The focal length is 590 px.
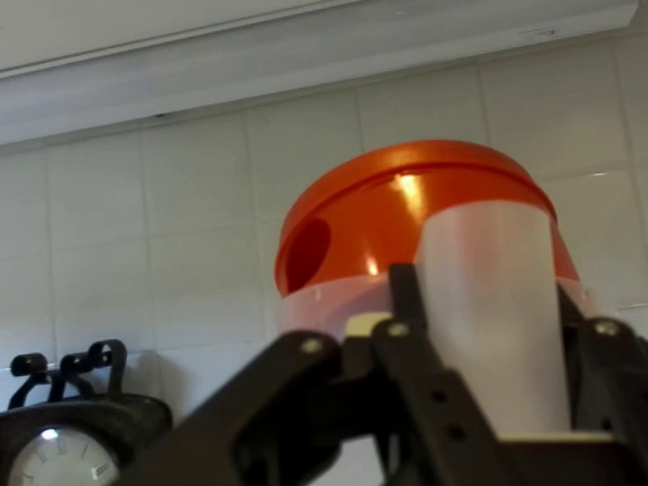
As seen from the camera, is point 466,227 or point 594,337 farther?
point 466,227

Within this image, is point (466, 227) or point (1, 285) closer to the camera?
point (466, 227)

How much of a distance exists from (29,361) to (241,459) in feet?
1.793

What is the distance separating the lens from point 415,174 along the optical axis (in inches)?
7.32

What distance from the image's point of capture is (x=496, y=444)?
84mm

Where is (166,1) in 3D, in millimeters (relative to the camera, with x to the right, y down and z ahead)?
(-109, -168, 417)

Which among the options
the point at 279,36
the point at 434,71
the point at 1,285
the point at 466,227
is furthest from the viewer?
the point at 1,285

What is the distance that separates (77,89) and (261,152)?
0.533ft

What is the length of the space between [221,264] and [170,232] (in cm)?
6.1

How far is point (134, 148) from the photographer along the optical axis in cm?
59.6

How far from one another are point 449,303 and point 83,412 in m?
0.487

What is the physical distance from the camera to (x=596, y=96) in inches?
19.03

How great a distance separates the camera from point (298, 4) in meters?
0.431

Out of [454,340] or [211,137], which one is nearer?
[454,340]

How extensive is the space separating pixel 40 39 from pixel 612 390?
0.480 m

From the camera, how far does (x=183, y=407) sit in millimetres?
563

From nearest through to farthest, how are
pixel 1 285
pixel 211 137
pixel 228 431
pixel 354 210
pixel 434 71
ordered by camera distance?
1. pixel 228 431
2. pixel 354 210
3. pixel 434 71
4. pixel 211 137
5. pixel 1 285

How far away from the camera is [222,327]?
558mm

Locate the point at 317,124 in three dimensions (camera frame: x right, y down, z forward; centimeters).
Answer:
(-0.5, -10.9, 54.5)

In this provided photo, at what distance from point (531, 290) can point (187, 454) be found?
3.38 inches

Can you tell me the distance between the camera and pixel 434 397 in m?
0.096

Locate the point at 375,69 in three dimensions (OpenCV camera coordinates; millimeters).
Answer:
(44, -147, 498)

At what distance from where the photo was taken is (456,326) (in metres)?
0.134
